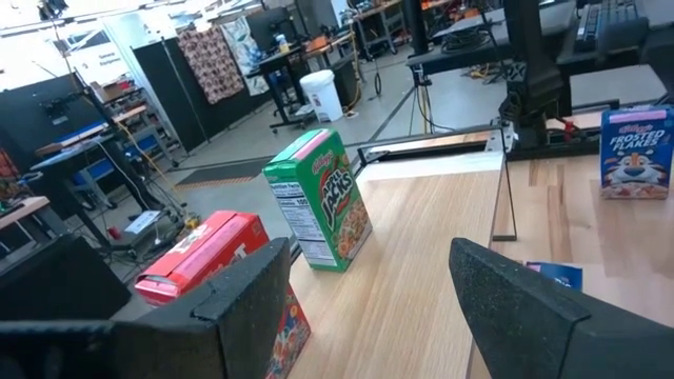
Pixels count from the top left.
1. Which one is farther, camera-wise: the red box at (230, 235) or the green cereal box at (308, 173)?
the green cereal box
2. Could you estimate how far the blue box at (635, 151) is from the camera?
17.6 inches
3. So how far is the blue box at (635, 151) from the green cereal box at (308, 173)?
17.7 inches
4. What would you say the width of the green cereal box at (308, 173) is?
3.1 inches
